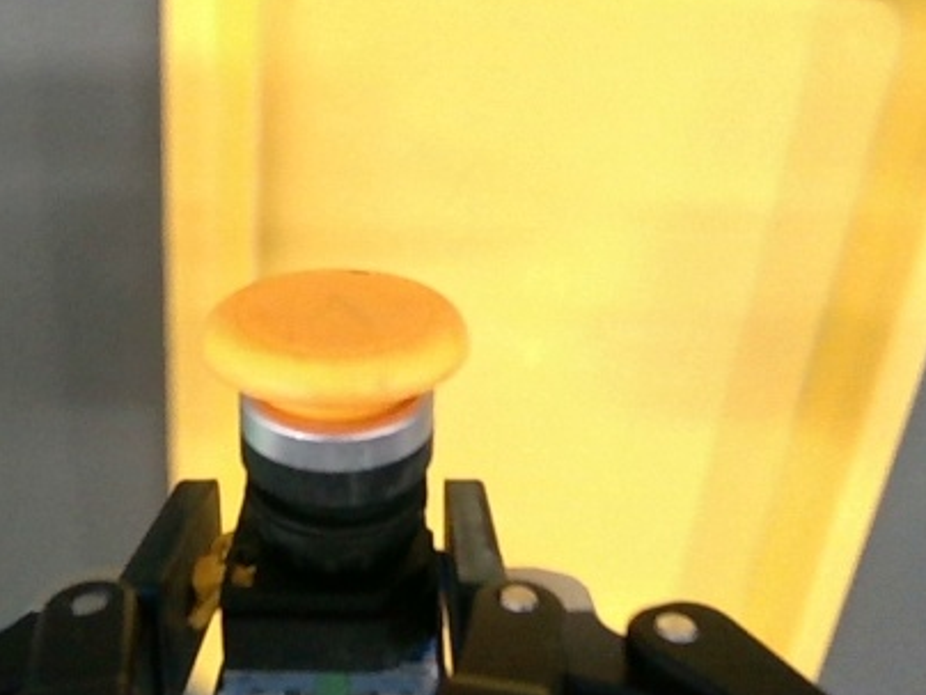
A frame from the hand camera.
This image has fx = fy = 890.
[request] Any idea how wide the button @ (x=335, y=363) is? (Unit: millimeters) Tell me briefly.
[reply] For the button @ (x=335, y=363), the width is 39 millimeters.
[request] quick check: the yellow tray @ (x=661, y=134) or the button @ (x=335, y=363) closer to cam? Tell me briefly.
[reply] Of the yellow tray @ (x=661, y=134) and the button @ (x=335, y=363), the shallower in depth is the button.
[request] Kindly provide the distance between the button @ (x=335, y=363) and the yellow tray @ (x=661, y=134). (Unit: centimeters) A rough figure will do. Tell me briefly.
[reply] As the crow flies, the button @ (x=335, y=363) to the yellow tray @ (x=661, y=134) is 22 centimeters.
